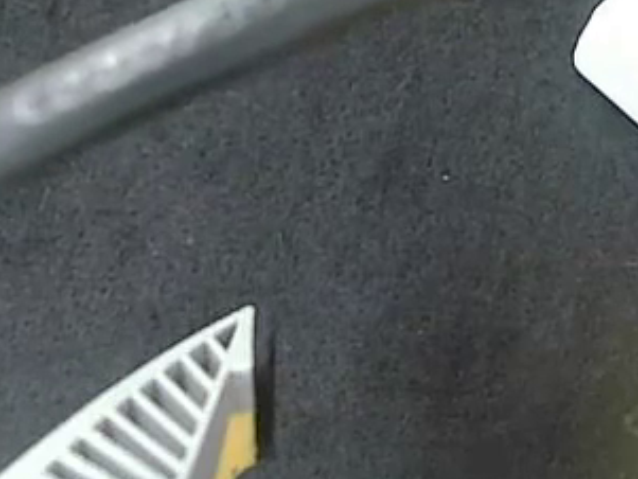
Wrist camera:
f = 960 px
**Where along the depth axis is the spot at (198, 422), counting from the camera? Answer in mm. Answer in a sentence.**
In camera coordinates, the spot at (198, 422) has a depth of 106 mm.

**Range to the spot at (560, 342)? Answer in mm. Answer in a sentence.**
From the look of it, the spot at (560, 342) is 164 mm from the camera.

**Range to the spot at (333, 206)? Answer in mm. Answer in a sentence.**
The camera is separated from the spot at (333, 206) by 170 mm.

